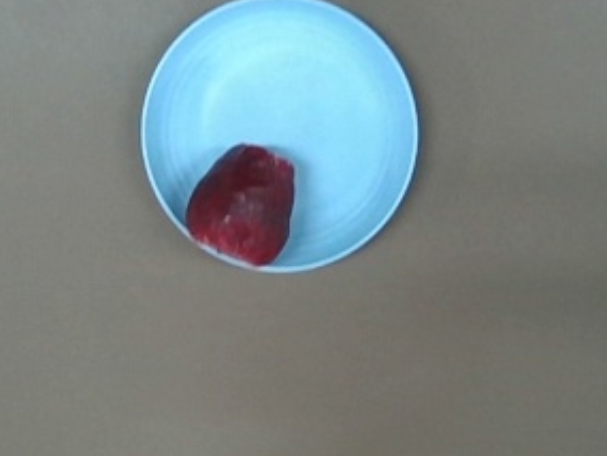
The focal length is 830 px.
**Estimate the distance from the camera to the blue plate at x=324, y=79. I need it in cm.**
60.4

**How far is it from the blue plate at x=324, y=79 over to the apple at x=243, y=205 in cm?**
11.7

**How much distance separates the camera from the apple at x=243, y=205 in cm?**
56.1

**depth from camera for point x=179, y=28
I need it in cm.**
60.6

